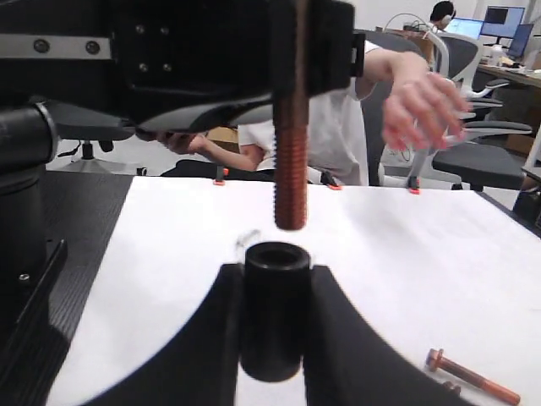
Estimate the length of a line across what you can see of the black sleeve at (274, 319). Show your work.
True size: about 3.8 cm
Opposite edges: (270, 382), (280, 242)
Size in the image = sqrt((280 - 270)^2 + (382 - 242)^2) = 140 px
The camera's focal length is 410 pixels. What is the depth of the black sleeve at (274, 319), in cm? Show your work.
Depth = focal length * true size / size in the image = 410 * 3.8 / 140 = 11.1 cm
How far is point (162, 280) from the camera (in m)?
0.405
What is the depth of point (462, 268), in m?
0.497
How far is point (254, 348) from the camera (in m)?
0.110
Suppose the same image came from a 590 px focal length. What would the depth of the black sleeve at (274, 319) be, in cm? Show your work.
Depth = focal length * true size / size in the image = 590 * 3.8 / 140 = 16.0 cm
